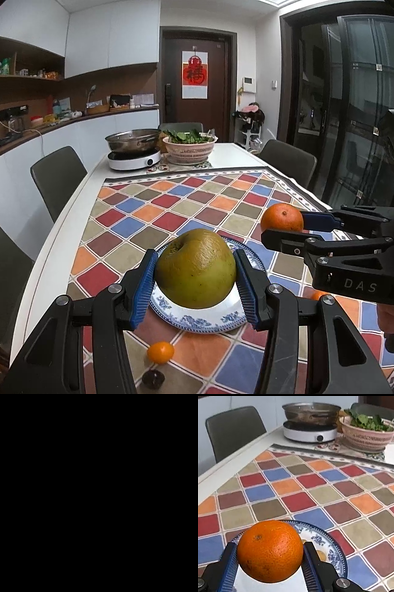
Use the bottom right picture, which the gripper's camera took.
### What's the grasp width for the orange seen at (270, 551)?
38 mm

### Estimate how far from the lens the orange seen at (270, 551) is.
96 mm

